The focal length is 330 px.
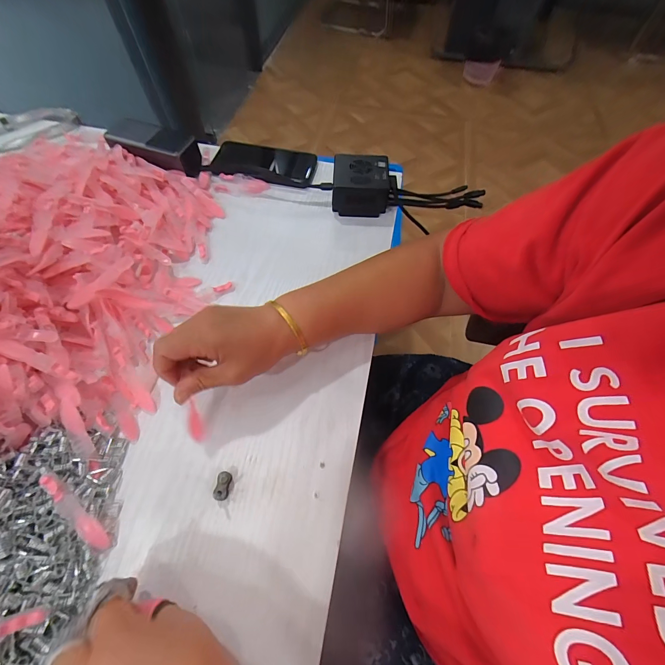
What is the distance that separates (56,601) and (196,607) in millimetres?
101

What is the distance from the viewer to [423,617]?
33.3cm

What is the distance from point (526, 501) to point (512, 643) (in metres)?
0.082

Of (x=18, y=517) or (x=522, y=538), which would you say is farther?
(x=18, y=517)

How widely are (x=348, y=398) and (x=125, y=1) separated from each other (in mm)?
1673

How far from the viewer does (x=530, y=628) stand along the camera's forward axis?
0.629 ft

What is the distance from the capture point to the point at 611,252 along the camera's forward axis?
0.675 feet

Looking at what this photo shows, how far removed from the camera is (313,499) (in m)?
0.301

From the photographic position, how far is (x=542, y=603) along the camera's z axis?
7.58 inches

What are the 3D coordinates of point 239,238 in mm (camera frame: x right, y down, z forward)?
(-128, -130, 451)

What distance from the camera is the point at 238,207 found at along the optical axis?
485 mm

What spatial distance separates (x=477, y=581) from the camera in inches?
9.38

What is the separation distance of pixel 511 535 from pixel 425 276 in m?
0.236

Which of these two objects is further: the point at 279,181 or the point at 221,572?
the point at 279,181

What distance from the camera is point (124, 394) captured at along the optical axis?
336 mm

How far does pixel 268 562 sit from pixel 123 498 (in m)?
0.146

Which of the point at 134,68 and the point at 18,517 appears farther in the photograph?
the point at 134,68

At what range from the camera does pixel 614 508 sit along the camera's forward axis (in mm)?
193

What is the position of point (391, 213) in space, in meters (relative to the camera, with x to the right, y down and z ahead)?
(0.087, -0.174, 0.480)

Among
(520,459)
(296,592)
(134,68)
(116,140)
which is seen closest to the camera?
(520,459)

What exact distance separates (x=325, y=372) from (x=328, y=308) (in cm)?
7.7

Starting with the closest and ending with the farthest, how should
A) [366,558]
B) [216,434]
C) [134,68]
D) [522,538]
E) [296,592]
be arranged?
1. [522,538]
2. [296,592]
3. [216,434]
4. [366,558]
5. [134,68]

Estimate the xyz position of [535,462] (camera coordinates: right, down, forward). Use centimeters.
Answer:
(14.8, 9.5, 23.8)
